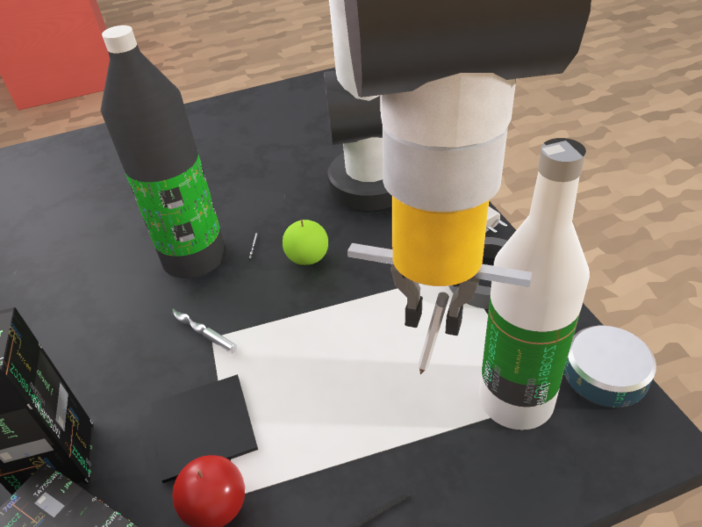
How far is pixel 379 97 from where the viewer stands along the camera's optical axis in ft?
2.555

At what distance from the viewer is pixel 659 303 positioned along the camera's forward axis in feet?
5.820

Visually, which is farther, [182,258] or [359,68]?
[182,258]

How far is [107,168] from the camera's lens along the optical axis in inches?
39.84

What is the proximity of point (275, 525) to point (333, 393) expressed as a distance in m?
0.148

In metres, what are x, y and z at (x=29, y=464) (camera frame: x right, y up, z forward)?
(-0.293, -0.183, 0.557)

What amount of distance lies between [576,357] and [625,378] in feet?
0.157

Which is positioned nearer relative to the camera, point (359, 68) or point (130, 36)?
point (359, 68)

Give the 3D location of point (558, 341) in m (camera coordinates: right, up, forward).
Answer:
(0.175, -0.065, 0.515)

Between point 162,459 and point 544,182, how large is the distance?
44.5 centimetres

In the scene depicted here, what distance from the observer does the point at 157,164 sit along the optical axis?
2.240 ft

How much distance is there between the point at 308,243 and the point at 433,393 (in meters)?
0.246

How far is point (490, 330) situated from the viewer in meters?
0.550

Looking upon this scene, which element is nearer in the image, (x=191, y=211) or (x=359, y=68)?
(x=359, y=68)

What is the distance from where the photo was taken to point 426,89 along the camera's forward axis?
1.008 feet

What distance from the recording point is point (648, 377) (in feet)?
1.967

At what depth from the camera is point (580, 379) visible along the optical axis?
61.2 centimetres
